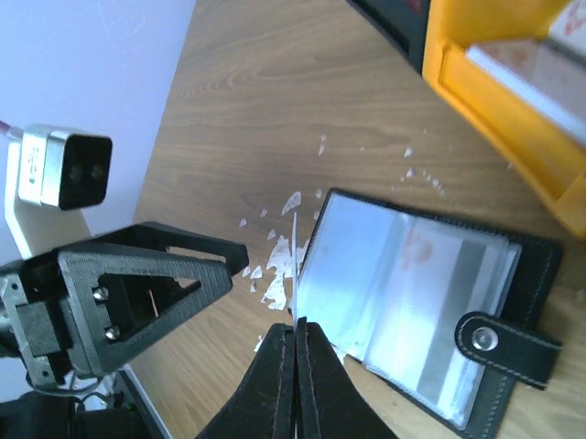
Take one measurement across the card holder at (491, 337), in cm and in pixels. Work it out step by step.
Actual size: about 16.1 cm
Opposite edges: (298, 287), (559, 351)
Apparent size = sqrt((559 - 298)^2 + (351 - 287)^2) = 269 px
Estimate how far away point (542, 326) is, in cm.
16.3
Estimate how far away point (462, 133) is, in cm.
21.2
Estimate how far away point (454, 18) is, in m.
0.171
